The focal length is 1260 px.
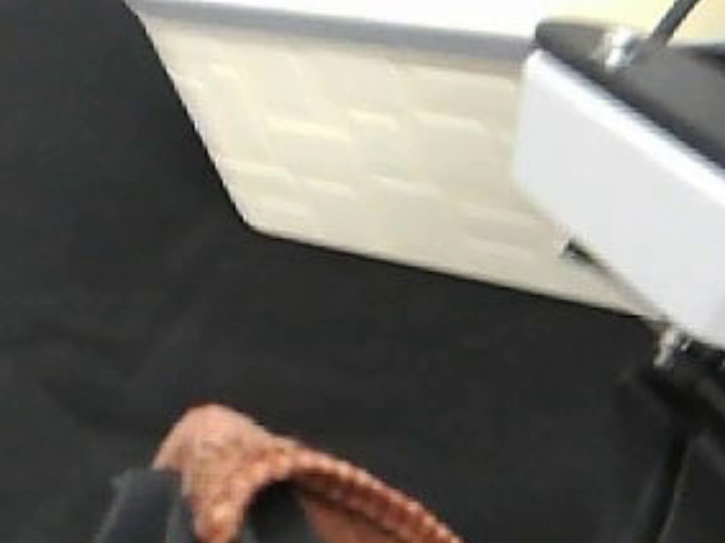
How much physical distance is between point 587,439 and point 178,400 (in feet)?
0.75

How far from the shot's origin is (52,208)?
85.5 cm

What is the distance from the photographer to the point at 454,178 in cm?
67.5

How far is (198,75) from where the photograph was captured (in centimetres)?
69.4

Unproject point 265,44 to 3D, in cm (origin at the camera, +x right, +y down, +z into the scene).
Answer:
(-5.0, -11.7, 64.8)

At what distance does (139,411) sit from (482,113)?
0.27 m

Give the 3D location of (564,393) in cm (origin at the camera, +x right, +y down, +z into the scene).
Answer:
(10.5, 6.4, 69.0)

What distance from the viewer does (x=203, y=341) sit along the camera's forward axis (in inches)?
29.79

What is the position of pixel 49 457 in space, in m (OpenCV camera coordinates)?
(-0.182, 0.109, 0.727)

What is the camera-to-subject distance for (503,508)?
0.65m

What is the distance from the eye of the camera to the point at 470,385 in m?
0.70

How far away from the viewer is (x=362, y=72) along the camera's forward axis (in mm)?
635

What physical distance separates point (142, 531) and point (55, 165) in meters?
0.81

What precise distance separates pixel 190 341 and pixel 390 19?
25.5cm

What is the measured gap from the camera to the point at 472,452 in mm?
678

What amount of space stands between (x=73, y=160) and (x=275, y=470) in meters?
0.80

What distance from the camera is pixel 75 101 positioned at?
3.024 ft
